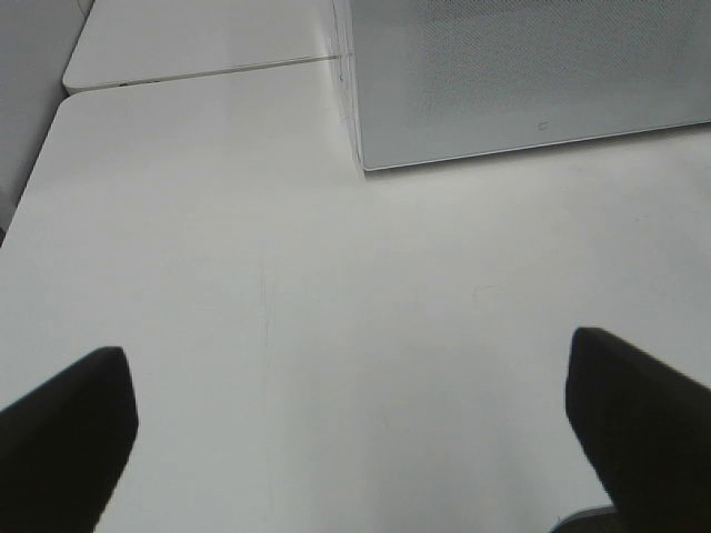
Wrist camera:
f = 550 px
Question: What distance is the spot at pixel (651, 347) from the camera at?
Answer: 39.9 centimeters

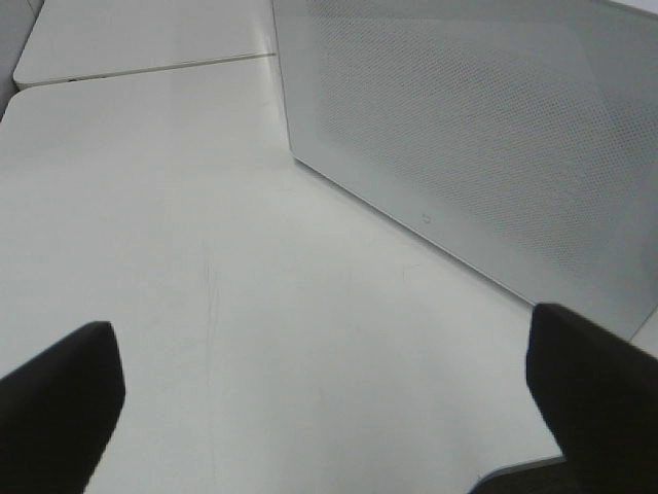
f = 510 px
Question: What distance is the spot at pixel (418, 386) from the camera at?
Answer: 37.9 centimeters

